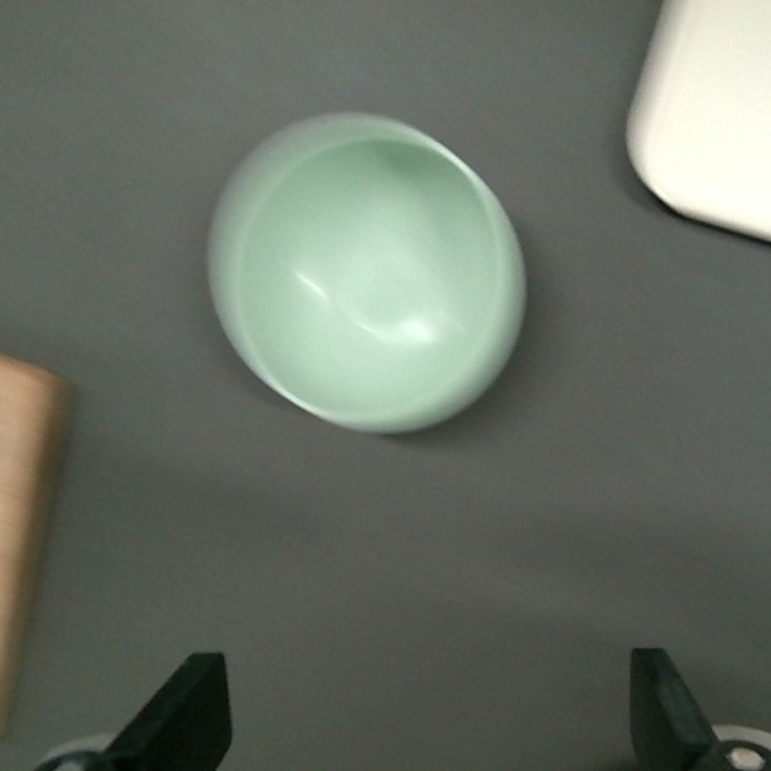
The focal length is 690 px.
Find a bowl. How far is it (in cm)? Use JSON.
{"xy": [367, 273], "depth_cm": 36.4}
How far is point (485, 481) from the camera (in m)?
0.385
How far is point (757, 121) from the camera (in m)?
0.335
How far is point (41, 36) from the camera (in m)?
0.355
